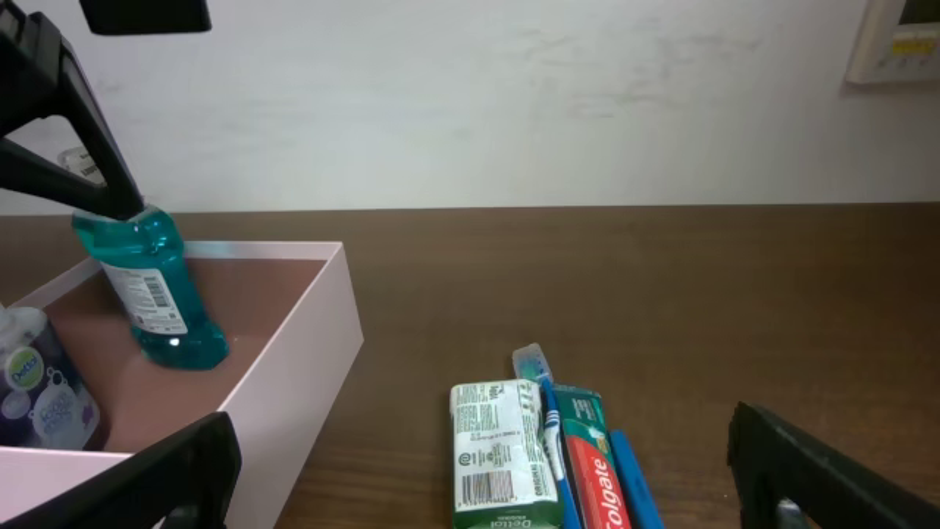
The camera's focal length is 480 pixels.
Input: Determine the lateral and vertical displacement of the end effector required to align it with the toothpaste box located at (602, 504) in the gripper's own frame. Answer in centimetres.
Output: Right 6.9 cm / down 14.1 cm
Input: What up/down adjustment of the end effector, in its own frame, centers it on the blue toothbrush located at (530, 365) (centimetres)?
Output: Down 13.9 cm
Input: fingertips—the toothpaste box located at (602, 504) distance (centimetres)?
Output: 18.5 cm
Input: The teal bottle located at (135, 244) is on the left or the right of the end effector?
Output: Left
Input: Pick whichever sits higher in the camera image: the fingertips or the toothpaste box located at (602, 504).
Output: The fingertips
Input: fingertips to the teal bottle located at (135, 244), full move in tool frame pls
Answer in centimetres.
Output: Left 22.2 cm / down 4.9 cm / forward 21.9 cm
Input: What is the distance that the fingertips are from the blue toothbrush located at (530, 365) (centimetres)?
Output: 25.6 cm
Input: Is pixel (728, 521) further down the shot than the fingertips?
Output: Yes
